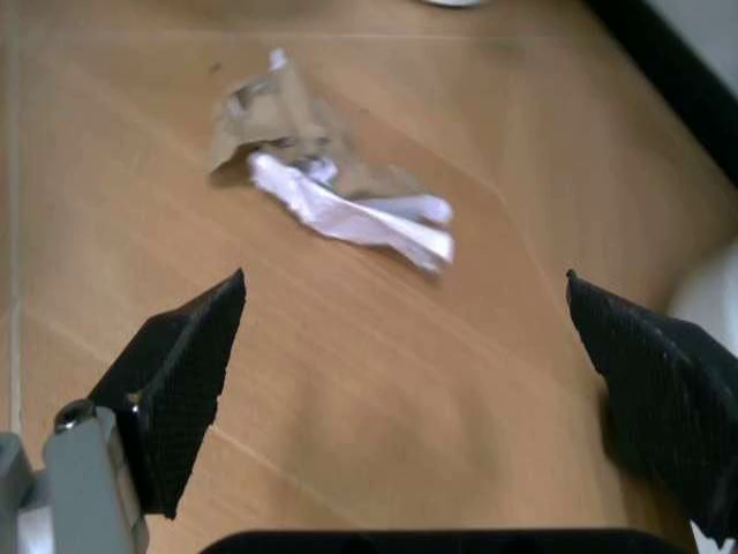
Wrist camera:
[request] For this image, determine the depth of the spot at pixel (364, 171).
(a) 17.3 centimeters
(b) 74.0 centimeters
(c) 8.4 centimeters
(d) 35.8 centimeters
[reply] d
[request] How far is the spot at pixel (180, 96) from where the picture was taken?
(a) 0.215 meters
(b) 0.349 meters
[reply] b
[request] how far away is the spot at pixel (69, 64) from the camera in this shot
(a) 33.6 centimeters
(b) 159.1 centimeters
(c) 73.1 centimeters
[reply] a
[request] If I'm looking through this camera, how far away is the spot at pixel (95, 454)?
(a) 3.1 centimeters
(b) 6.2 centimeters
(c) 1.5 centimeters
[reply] b
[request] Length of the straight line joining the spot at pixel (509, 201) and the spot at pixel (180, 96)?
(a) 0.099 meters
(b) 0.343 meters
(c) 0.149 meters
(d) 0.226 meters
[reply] b
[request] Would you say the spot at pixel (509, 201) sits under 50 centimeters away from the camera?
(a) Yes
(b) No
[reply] a
